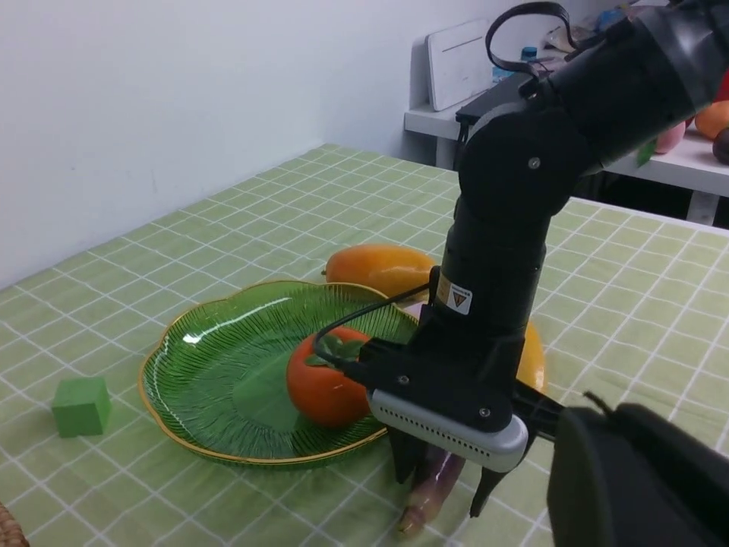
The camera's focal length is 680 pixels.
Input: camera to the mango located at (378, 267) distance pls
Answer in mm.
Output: Roughly 678 mm from the viewpoint.
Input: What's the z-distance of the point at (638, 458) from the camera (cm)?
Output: It's 9.9 cm away.
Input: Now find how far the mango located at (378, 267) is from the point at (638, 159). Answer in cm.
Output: Close to 59.1 cm.
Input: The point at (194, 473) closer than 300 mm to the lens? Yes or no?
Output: no
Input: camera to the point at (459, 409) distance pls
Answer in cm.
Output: The point at (459, 409) sits about 38.3 cm away.
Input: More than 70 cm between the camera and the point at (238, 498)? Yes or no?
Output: no
